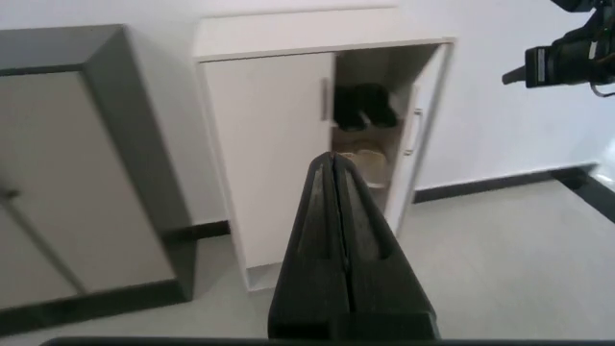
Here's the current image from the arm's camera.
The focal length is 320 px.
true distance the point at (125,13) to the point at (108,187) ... 17 in
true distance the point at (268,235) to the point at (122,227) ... 15 in
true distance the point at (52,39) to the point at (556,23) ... 56 in
